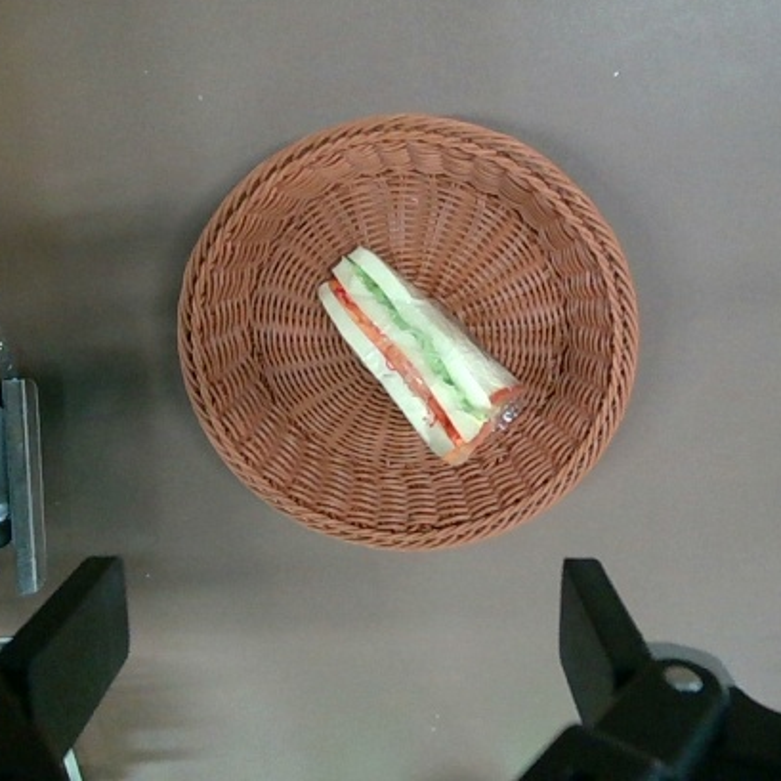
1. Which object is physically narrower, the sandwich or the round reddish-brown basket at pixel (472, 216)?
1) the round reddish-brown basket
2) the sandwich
2) the sandwich
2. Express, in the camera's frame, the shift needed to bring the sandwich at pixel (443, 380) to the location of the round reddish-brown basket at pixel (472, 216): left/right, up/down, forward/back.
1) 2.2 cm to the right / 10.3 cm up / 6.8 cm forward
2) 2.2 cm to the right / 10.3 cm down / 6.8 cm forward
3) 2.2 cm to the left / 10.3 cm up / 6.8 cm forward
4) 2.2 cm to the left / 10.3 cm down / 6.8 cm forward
1) 2.2 cm to the right / 10.3 cm up / 6.8 cm forward
